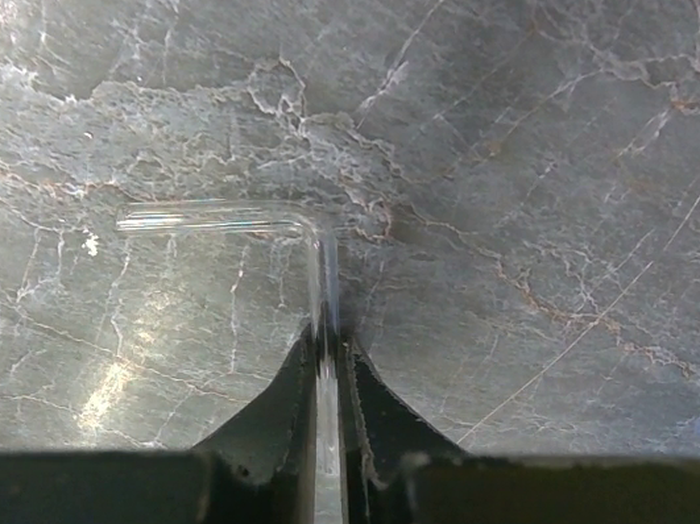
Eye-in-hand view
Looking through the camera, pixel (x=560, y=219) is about 0.130 meters away.
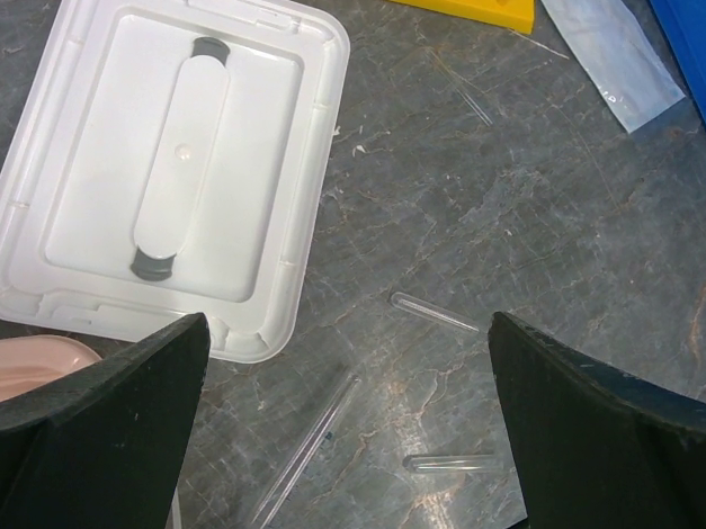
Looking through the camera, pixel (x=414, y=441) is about 0.379 meters away.
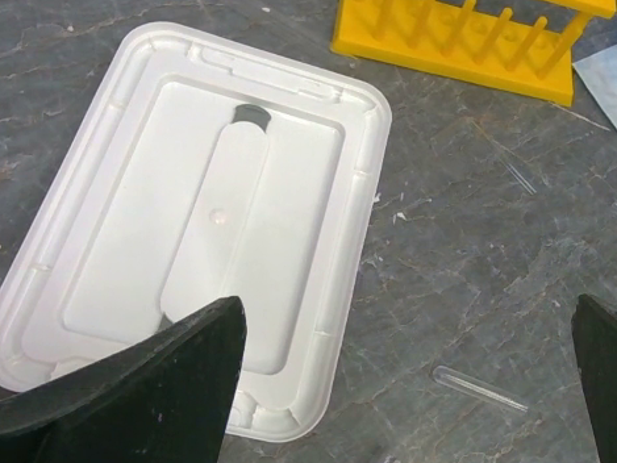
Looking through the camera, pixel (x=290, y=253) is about 0.438 meters away.
